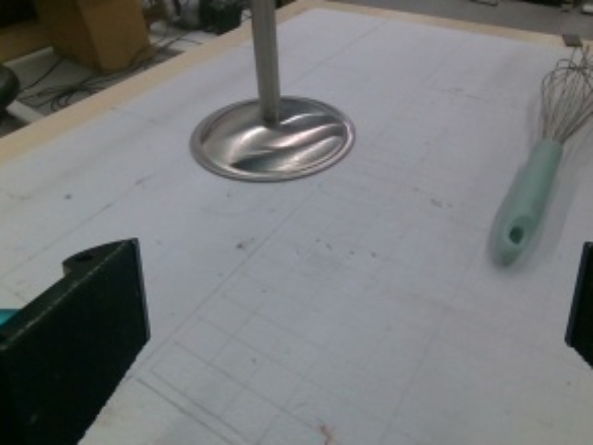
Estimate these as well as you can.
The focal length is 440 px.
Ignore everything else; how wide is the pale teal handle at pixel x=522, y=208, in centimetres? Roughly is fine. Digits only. 2
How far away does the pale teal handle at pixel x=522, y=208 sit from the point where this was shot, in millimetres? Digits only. 287
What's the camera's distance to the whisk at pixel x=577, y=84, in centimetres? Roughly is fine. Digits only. 47
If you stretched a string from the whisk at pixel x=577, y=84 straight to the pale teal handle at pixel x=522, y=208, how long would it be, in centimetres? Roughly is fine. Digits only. 28
